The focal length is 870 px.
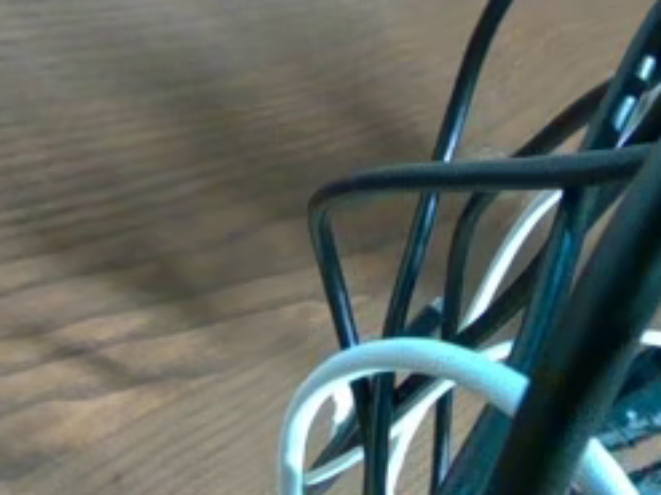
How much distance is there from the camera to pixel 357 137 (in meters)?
0.485

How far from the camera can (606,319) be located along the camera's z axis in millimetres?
63

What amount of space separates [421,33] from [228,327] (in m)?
0.273

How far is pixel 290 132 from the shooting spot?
1.479 ft

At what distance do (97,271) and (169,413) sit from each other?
6.3 cm

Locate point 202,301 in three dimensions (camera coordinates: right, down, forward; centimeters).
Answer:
(-5.4, 2.3, 37.6)

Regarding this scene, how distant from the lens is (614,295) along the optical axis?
6.2 centimetres

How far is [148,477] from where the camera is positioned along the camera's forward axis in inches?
12.93

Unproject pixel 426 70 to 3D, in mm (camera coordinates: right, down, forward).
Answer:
(62, -111, 552)

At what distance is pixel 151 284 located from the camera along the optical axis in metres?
0.363

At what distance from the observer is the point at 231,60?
0.445 m

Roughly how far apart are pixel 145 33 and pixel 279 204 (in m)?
0.100

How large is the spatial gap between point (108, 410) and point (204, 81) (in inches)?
6.83

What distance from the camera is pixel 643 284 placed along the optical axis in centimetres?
6.2

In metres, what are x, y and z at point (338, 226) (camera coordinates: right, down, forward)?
(0.005, -0.010, 0.447)

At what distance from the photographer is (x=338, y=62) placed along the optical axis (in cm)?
50.0

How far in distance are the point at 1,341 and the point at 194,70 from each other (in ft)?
0.554

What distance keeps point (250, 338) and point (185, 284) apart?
0.036m
